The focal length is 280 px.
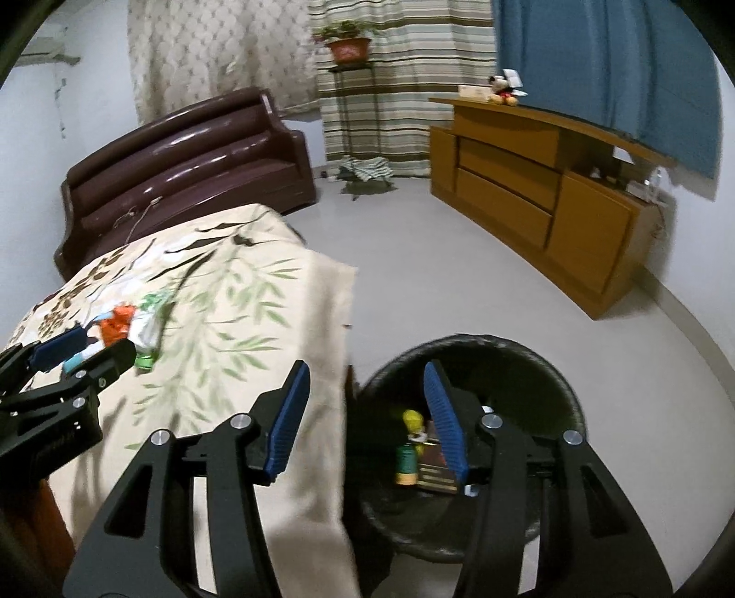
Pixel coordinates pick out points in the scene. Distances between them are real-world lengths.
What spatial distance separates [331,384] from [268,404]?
0.406 feet

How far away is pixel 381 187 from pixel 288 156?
0.730 meters

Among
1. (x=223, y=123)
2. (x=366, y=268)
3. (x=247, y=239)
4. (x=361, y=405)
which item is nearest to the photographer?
(x=361, y=405)

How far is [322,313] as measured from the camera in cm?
23.8

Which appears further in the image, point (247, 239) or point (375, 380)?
point (247, 239)

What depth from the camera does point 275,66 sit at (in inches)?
64.87

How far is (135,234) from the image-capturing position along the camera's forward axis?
1.219 meters

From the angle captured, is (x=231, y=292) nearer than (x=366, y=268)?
Yes

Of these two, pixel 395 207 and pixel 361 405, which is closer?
pixel 361 405

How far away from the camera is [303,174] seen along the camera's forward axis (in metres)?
1.735

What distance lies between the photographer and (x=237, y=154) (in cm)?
176.2

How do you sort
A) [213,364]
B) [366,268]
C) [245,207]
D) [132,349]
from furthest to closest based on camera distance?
1. [366,268]
2. [245,207]
3. [213,364]
4. [132,349]

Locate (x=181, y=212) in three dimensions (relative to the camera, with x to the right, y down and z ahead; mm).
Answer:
(-1093, -498, 1352)

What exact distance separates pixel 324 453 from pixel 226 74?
2.564 meters

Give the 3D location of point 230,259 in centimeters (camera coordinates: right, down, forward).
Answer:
(-15.8, -4.4, 29.9)

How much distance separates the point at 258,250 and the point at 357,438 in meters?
0.228

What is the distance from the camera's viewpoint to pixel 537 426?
25.4 cm

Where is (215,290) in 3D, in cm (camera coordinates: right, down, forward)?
(-15.1, -0.7, 25.3)

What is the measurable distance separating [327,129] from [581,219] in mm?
1993

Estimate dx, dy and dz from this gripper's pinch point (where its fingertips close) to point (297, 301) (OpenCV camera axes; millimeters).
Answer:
(-59, -33, 99)

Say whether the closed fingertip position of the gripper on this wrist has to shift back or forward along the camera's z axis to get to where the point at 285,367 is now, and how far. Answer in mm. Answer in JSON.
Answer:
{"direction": "forward", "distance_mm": 49}

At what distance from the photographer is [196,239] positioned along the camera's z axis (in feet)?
1.262

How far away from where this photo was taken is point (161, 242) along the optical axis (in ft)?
1.350

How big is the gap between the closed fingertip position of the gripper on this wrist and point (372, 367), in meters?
0.781

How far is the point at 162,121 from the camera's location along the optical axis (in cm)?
140.2

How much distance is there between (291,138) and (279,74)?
82.1 cm

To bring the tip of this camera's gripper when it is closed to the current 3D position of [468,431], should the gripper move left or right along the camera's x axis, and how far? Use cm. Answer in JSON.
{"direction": "right", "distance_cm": 2.8}
